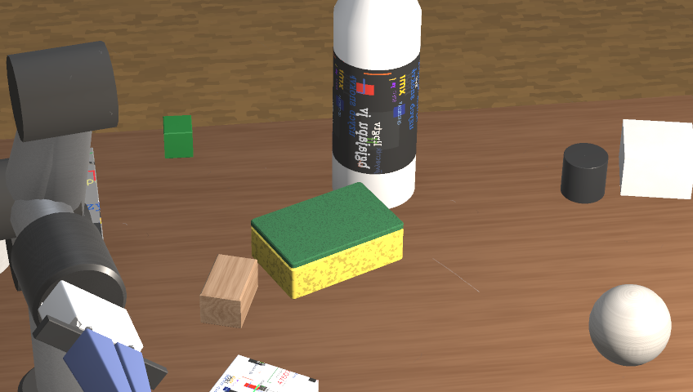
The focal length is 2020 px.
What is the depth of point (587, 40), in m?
3.394
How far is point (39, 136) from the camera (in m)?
1.269
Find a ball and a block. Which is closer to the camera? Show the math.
Ball: at (629, 325), depth ≈ 161.5 cm
Block: at (656, 159), depth ≈ 182.1 cm
Compare the depths: 161.5 < 182.1
Answer: ball
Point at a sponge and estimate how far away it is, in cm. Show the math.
Location: (326, 239)
Edge pixels: (259, 264), (395, 214)
Apparent size = √((395 - 259)² + (264 - 214)²) = 145 px
Real size ≈ 12.5 cm
Distance from the camera = focal length × real size / apparent size = 2020 × 12.5 / 145 = 174.1 cm
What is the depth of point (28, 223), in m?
1.363
